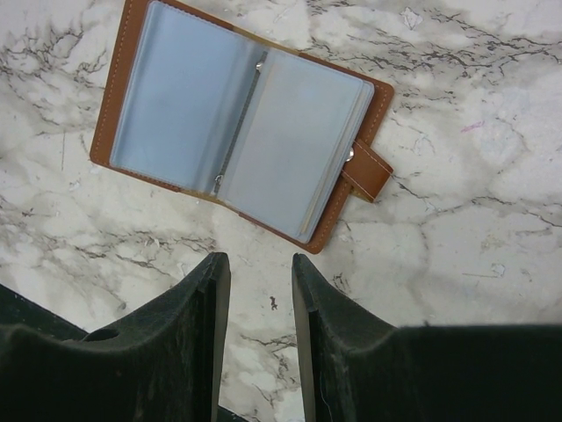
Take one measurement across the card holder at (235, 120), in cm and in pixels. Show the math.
Physical span ≈ 16.7 cm
Edges: (109, 74), (383, 181)
Span in the image = √((383 − 109)² + (181 − 74)²) = 294 px
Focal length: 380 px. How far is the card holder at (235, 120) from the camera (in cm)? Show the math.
Distance from the camera = focal length × physical span ÷ span in the image = 380 × 16.7 ÷ 294 = 21.6 cm
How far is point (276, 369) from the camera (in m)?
0.257
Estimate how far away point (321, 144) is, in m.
0.215
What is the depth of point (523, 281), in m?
0.199
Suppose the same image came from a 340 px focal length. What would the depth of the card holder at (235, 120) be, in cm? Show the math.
Distance from the camera = focal length × physical span ÷ span in the image = 340 × 16.7 ÷ 294 = 19.3 cm
